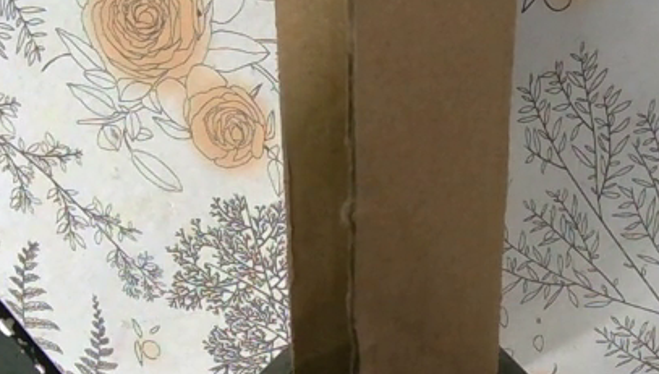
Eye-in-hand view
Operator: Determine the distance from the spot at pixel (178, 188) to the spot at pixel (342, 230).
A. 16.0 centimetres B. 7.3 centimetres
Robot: A. 16.0 centimetres
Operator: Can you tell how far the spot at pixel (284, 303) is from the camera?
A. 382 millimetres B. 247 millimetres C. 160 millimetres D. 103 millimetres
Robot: B. 247 millimetres
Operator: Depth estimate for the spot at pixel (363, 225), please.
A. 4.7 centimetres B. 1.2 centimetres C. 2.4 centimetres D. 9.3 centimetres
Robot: D. 9.3 centimetres
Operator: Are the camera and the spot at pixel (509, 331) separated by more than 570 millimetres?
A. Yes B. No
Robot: B. No
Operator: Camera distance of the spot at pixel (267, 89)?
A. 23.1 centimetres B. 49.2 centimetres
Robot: A. 23.1 centimetres
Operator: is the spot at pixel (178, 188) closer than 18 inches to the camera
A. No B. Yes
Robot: B. Yes
